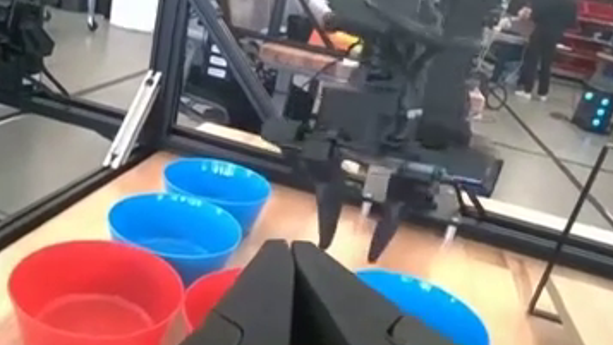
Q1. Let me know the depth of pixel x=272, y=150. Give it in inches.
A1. 29.6 in

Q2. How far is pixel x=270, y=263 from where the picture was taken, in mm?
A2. 93 mm

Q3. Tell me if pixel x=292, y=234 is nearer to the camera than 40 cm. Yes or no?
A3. no

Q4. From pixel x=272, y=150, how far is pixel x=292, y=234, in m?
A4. 0.187 m

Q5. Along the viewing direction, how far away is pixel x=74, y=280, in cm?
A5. 39.5 cm

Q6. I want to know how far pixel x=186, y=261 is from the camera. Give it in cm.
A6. 42.3 cm

